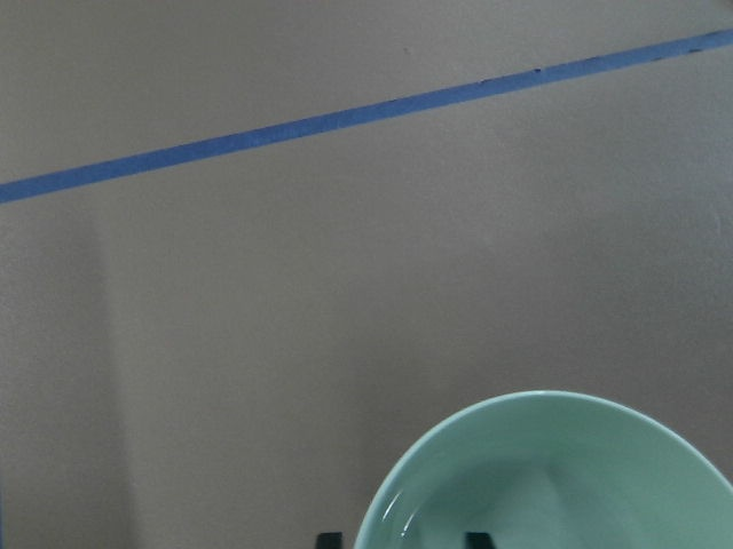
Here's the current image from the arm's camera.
Looking through the camera, the surface at (217, 429) is about 0.192 m away.
The distance from the camera to the surface at (77, 509) is 0.180 m.
The depth offset of the surface at (523, 65) relative to the surface at (205, 374) is 0.069 m.
In the depth comparison of the surface at (299, 495) and the surface at (146, 58), the closer one is the surface at (299, 495).
Relative to the camera, the surface at (162, 340) sits at a depth of 0.204 m.
A string stretched from the surface at (77, 509) to the surface at (523, 65) would measure 0.272 m.
Going straight from the surface at (217, 429) to the surface at (146, 58) covers 0.182 m.
